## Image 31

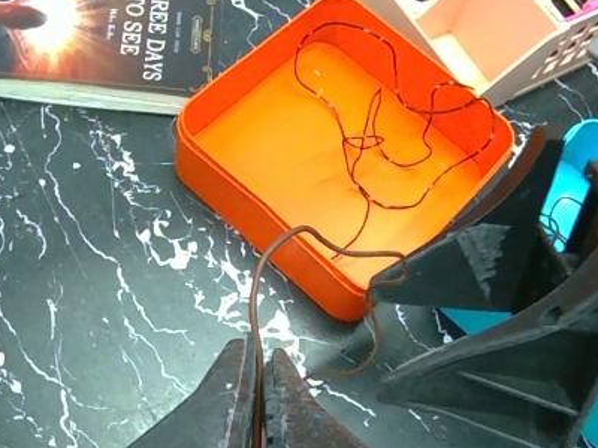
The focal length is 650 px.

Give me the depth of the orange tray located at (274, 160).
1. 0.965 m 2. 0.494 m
2
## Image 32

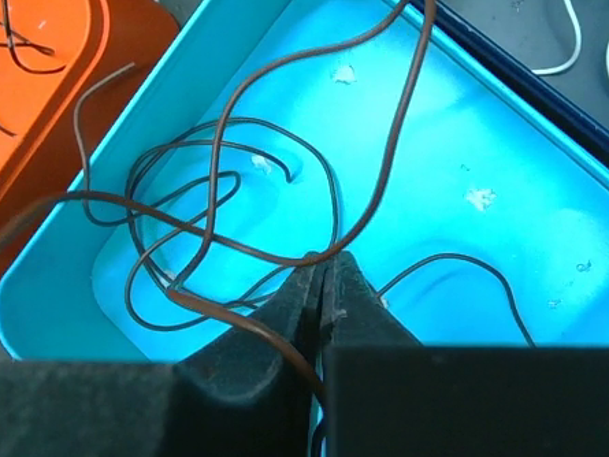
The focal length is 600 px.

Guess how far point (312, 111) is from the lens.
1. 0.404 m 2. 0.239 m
2
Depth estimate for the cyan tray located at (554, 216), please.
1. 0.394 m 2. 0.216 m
2
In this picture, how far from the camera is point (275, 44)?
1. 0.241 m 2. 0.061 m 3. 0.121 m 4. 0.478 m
1
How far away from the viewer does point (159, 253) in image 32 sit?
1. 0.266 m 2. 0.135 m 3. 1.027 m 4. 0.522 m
1
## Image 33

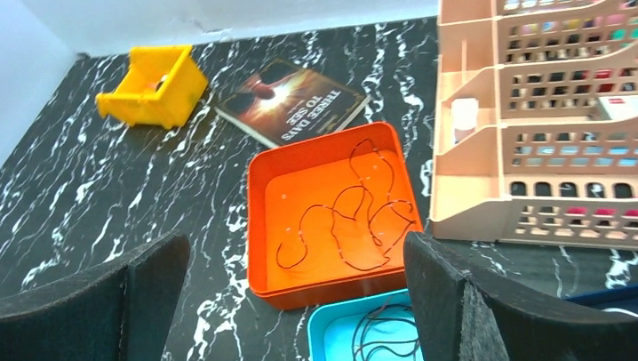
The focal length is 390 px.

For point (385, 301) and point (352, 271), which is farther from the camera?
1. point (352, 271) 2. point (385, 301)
1
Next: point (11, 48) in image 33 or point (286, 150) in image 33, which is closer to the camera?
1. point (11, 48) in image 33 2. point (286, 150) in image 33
2
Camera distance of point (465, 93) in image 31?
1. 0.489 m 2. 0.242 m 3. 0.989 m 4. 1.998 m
1
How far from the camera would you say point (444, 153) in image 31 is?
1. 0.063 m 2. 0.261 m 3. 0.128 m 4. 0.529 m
4
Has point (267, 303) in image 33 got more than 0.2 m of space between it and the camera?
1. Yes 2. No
1
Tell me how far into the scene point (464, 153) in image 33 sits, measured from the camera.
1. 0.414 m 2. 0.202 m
1
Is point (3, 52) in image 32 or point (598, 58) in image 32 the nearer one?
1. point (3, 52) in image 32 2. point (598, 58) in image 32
2
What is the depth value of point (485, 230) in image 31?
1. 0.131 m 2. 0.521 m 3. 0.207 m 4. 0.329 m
4
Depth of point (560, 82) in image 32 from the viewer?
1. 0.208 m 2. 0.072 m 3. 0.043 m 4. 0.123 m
1
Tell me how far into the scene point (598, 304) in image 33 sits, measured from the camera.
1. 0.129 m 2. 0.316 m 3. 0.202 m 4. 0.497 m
2
